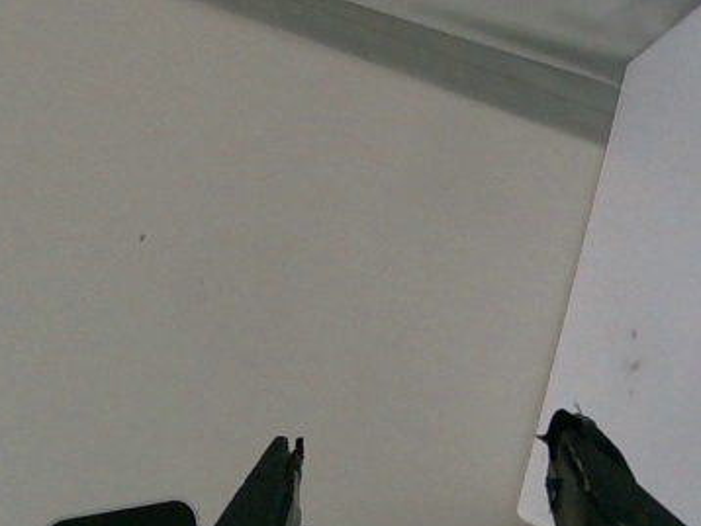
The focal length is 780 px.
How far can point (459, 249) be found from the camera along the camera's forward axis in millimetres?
787

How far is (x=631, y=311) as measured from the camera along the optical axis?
2.156 ft

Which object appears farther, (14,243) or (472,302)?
(472,302)

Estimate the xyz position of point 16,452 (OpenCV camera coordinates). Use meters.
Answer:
(-0.308, 0.175, 0.706)

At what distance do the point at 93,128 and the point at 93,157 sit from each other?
2.8 centimetres

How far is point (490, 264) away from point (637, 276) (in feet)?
0.54

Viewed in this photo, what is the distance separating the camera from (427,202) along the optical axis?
78.5cm

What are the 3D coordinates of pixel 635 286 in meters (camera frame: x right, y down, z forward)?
(0.240, 0.020, 0.663)

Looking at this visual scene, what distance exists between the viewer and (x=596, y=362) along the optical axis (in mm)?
695

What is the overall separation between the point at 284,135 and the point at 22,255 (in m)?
0.27

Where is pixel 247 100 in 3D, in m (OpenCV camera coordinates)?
(-0.100, -0.159, 0.761)

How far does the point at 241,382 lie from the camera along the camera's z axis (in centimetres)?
74.4

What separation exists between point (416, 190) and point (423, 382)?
191mm

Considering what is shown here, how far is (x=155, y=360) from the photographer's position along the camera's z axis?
733mm

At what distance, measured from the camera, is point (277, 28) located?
2.526 feet

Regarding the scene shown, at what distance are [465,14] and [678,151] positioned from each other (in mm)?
245

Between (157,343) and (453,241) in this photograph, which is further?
(453,241)

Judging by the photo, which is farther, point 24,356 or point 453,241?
point 453,241

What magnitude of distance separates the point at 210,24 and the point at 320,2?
0.364ft

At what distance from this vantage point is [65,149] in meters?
0.73

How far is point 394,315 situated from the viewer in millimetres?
772
